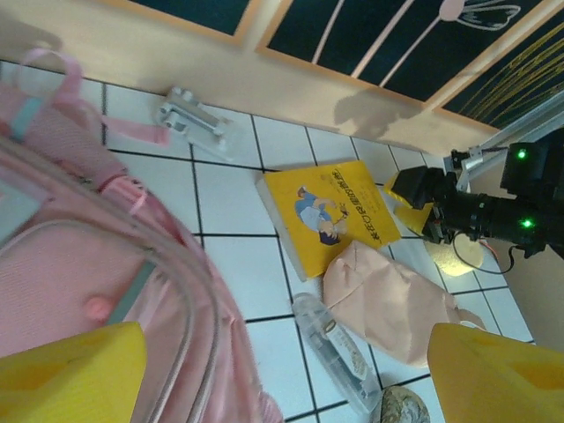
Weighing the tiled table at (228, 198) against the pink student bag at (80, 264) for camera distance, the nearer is the pink student bag.
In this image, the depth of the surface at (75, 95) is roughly 36.7 cm.
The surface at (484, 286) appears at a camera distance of 62.2 cm.
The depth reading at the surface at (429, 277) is 55.7 cm.
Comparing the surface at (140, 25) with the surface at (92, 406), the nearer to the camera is the surface at (92, 406).
